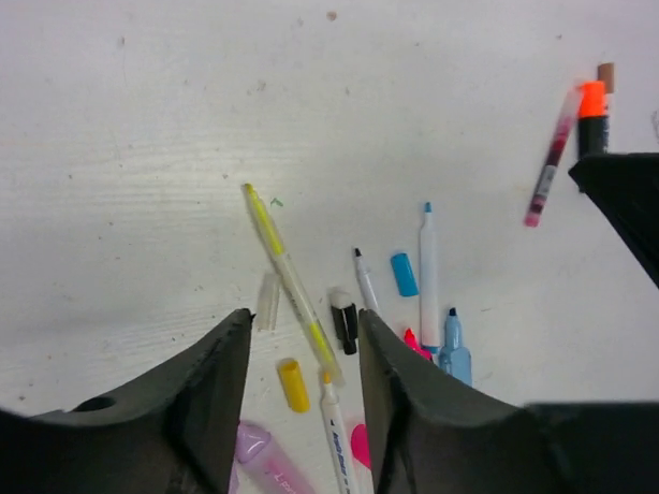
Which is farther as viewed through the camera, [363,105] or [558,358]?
[558,358]

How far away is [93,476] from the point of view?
0.051m

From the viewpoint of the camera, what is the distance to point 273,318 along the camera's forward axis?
253 millimetres

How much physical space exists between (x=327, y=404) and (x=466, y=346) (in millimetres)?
133

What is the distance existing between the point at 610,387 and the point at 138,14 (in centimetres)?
55.1

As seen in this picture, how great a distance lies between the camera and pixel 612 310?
0.453m

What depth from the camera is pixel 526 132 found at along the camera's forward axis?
14.35 inches

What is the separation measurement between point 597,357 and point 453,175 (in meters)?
0.284

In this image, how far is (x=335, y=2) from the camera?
0.265 metres

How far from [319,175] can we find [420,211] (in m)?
0.087

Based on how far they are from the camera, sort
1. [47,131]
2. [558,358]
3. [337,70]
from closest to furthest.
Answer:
[47,131] < [337,70] < [558,358]

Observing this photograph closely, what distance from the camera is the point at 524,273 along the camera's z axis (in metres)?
0.372

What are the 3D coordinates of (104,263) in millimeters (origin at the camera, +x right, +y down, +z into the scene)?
(-112, 8, 209)

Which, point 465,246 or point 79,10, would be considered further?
point 465,246

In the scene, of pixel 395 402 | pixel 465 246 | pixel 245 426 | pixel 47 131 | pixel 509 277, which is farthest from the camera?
pixel 509 277

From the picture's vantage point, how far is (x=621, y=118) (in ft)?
1.453

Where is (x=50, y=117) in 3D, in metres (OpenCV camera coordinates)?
(-0.130, -0.060, 0.195)

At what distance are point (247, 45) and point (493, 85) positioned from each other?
0.209 m

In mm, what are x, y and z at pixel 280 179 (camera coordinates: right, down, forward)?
(-29, -40, 253)

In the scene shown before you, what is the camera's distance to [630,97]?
44.9 cm

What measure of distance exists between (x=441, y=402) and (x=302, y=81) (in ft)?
0.749

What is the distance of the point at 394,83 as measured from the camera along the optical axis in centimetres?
29.1
